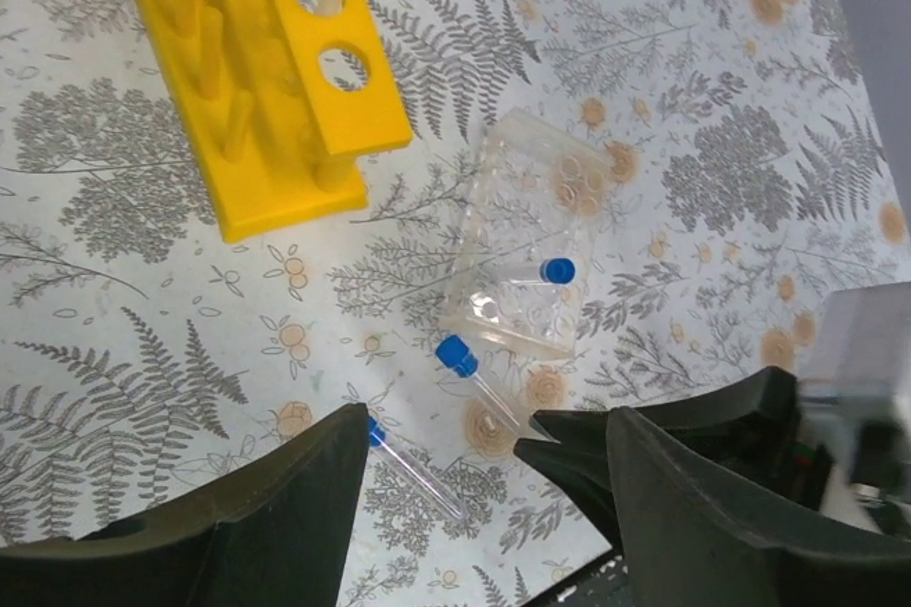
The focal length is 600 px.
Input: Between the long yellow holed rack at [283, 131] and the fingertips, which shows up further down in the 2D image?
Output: the fingertips
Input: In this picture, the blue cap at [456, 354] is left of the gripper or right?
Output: left
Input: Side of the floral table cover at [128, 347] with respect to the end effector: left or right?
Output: left
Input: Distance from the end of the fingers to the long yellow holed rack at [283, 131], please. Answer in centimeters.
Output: roughly 22.9 centimeters
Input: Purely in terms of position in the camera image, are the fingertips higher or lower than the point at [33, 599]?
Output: higher
